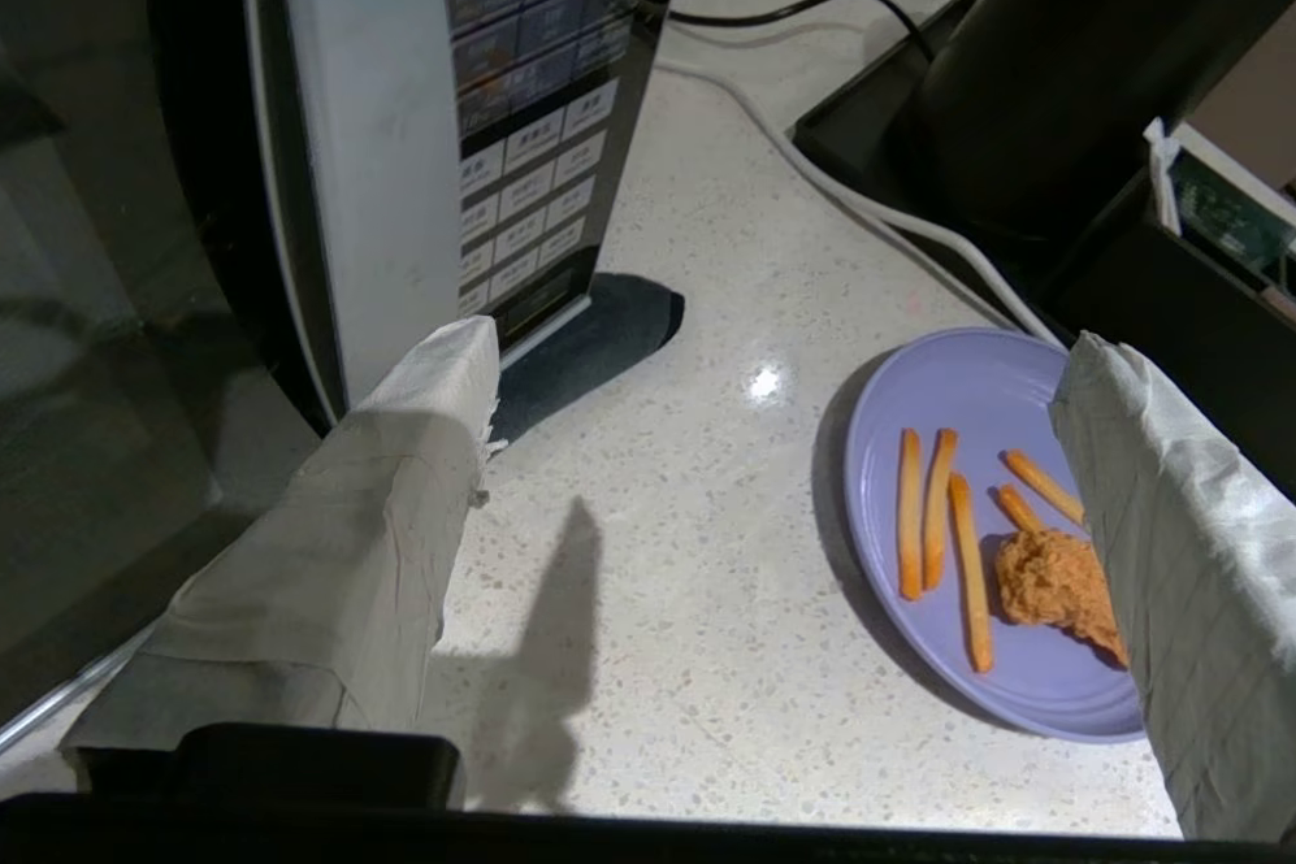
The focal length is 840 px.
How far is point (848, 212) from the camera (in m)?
0.434
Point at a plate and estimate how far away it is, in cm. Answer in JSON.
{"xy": [970, 381], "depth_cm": 38.3}
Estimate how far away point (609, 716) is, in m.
0.294
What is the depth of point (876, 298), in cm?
41.3
